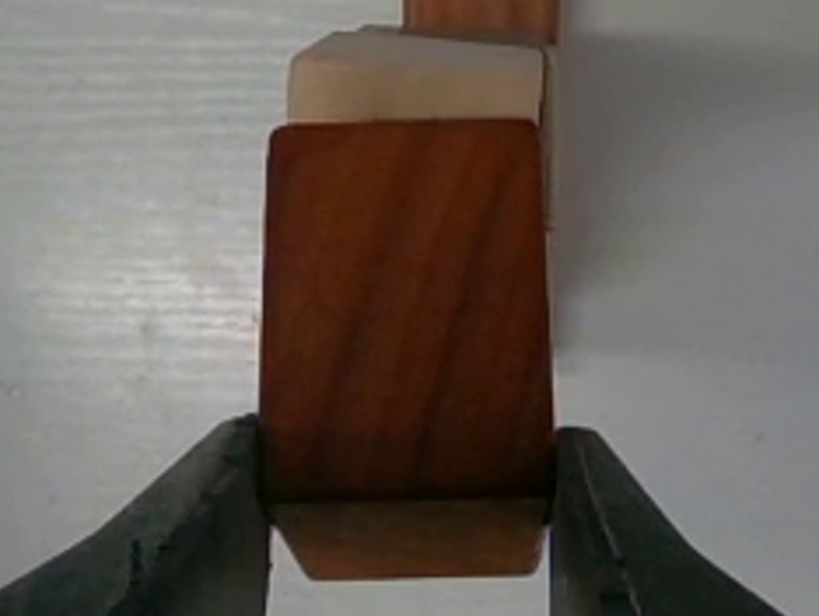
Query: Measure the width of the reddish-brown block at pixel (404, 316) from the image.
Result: 2.9 cm
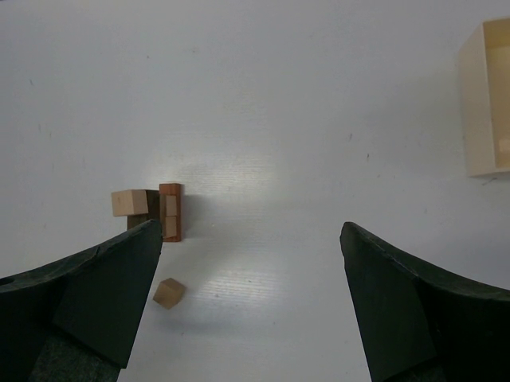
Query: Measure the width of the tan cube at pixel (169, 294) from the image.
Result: 3.7 cm
